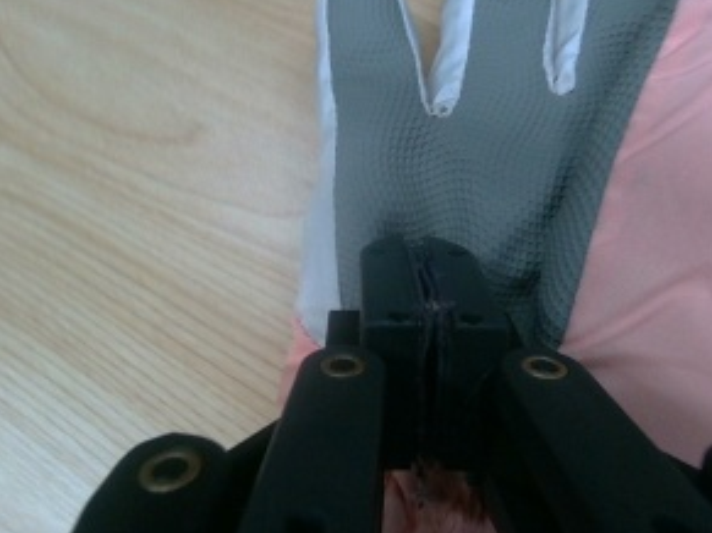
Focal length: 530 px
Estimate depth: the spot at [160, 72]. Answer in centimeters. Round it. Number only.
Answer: 16
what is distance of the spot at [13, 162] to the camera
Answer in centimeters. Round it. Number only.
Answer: 15
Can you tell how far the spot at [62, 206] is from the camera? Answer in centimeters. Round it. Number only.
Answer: 15
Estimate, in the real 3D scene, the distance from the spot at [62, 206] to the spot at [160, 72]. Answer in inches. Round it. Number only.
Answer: 2
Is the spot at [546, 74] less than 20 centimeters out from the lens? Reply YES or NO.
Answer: YES
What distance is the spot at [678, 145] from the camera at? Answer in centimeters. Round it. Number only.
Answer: 12
